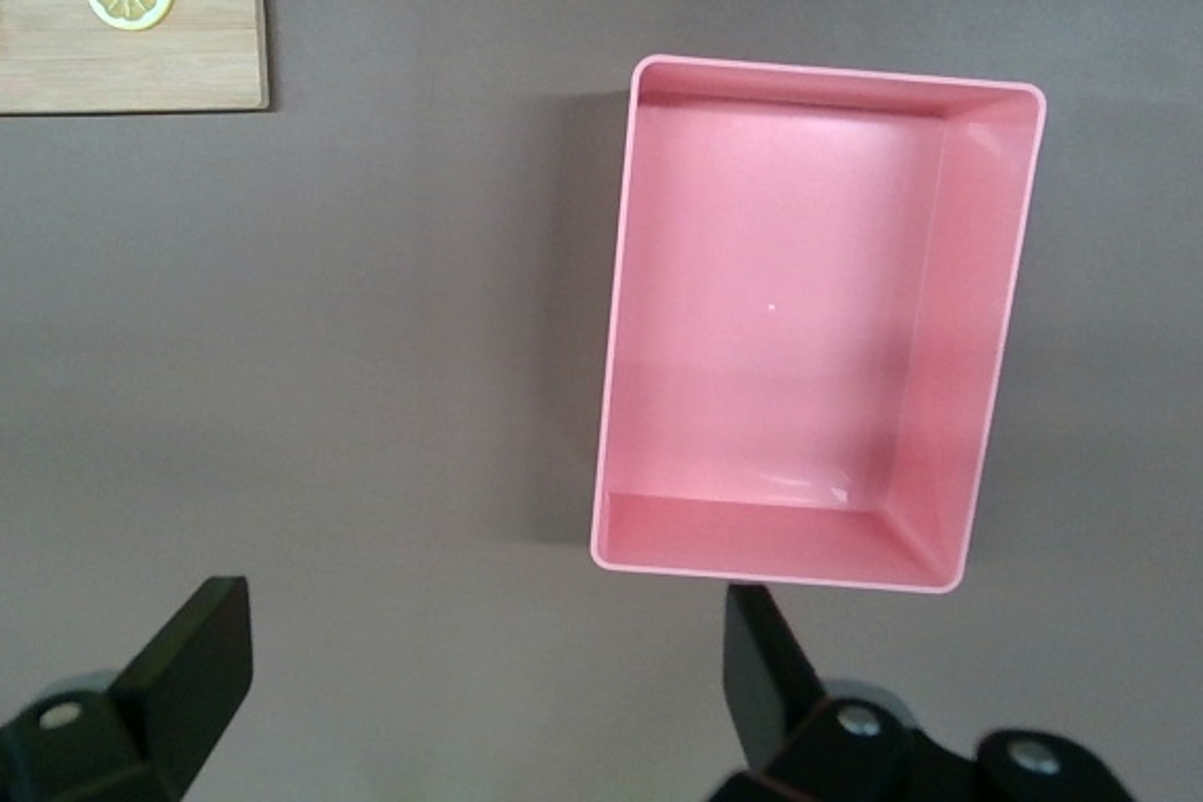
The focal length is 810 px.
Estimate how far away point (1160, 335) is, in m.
0.59
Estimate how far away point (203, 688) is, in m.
0.13
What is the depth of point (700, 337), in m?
0.60
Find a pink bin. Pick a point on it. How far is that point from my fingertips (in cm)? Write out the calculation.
Where the fingertips would meet: at (495, 598), depth ~ 16.4 cm
Pink bin: at (823, 222), depth ~ 58.3 cm
Forward = object depth - fingertip depth = 58.3 - 16.4 = 41.9 cm
Right of the fingertips ~ 21.0 cm
Down from the fingertips ~ -11.9 cm
Distance = sqrt(forward**2 + right**2 + down**2) = sqrt(41.9**2 + 21.0**2 + (-11.9)**2) = 48.4 cm
